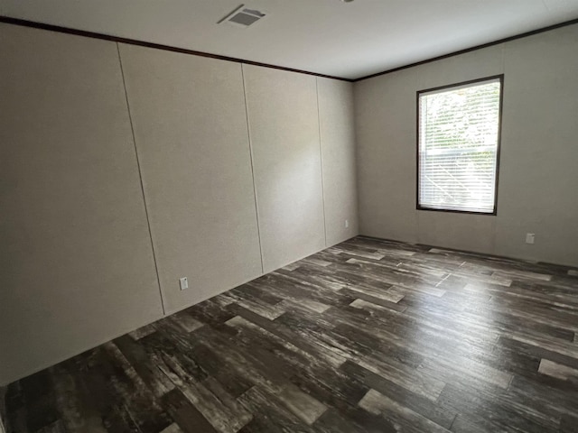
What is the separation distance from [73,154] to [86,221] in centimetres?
56

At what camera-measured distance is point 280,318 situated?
2.81 m

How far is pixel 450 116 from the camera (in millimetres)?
4020

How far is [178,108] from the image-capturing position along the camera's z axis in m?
2.94

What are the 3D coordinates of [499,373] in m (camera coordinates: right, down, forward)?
(1.41, 1.05, 1.94)

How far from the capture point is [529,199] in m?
3.55

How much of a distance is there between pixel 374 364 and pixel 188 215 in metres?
2.25

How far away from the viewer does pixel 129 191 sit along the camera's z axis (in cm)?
269

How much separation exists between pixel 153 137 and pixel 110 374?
206cm

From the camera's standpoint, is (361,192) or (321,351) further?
(361,192)

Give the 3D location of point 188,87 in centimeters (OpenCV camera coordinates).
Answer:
(-104, -133, 300)

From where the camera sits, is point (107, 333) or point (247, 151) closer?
point (107, 333)

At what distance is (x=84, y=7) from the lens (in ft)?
6.59

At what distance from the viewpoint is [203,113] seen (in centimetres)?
313

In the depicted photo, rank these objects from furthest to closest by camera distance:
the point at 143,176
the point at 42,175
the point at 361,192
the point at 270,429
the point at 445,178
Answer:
the point at 361,192 → the point at 445,178 → the point at 143,176 → the point at 42,175 → the point at 270,429

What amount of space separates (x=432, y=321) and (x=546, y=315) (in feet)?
3.21

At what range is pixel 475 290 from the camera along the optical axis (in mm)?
3061

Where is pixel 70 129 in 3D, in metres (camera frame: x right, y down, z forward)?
(-1.77, -0.71, 2.35)

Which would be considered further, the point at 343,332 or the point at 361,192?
the point at 361,192

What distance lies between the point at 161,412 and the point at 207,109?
2749 mm

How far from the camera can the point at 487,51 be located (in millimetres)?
3561

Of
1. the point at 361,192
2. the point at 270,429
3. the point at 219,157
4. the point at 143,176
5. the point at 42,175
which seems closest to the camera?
the point at 270,429

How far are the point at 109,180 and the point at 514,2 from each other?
3.81m
